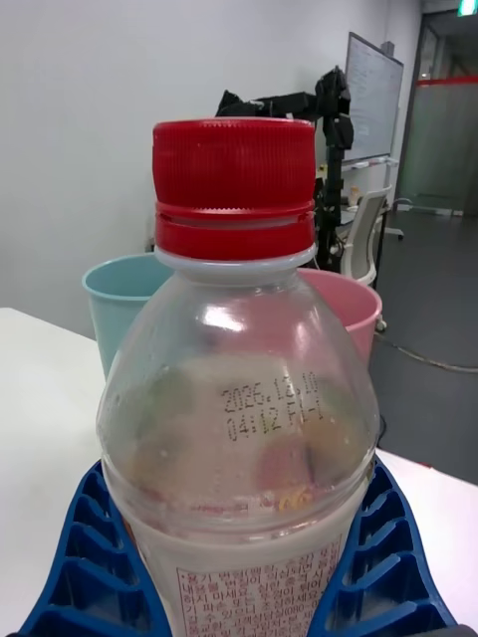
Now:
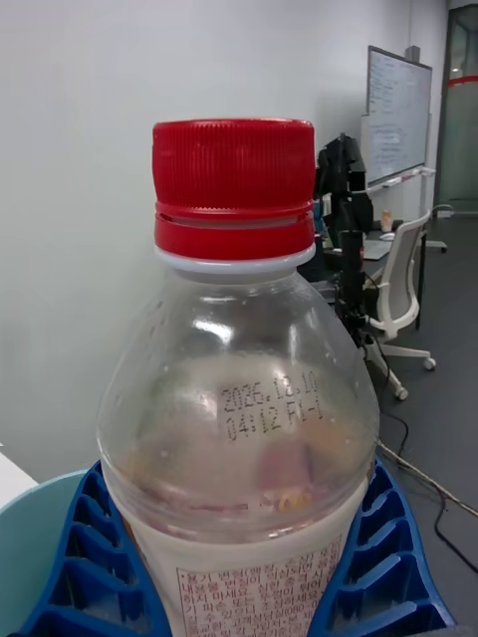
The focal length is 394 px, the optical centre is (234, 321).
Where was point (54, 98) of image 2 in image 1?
[64, 30]
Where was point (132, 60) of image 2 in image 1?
[137, 7]
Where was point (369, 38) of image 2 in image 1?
[350, 25]
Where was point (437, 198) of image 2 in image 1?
[399, 190]
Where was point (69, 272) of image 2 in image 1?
[66, 201]
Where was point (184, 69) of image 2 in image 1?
[183, 25]
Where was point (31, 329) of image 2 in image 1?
[28, 249]
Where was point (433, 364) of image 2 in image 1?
[384, 326]
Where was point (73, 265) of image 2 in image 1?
[70, 194]
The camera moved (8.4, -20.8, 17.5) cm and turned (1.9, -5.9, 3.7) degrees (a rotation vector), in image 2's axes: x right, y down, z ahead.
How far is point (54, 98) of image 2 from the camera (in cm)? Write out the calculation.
Same point in image 1: (64, 30)
Lens distortion: too large to triangulate
Estimated depth: about 133.0 cm
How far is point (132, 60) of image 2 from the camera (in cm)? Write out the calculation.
Same point in image 1: (137, 7)
Lens distortion: too large to triangulate
Estimated depth: about 154.3 cm
